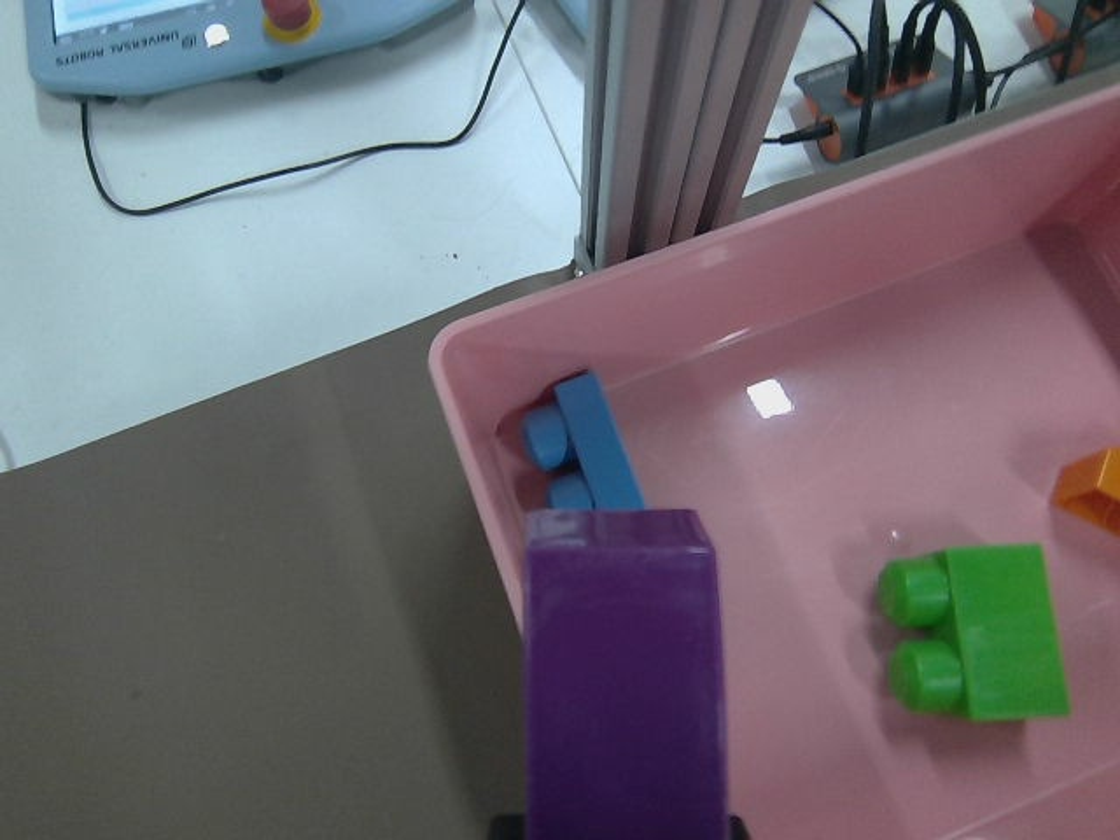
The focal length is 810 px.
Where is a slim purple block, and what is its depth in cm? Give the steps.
Position in the image: (625, 700)
Edges: (527, 675), (723, 675)
Size in the image = 723 - 527 = 196 px
Actual size: about 2.9 cm
Depth = focal length * actual size / size in the image = 810 * 2.9 / 196 = 12.0 cm
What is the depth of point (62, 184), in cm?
54.0
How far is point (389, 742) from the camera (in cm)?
33.8
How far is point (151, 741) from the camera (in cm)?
33.9
